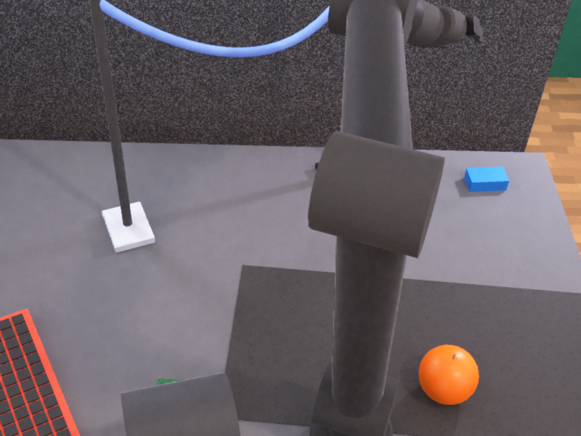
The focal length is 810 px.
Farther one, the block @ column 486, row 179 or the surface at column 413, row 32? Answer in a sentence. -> The block @ column 486, row 179 is more distant.
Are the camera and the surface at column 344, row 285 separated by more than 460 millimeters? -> yes
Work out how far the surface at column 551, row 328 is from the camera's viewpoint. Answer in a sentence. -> It's about 1200 millimeters away.
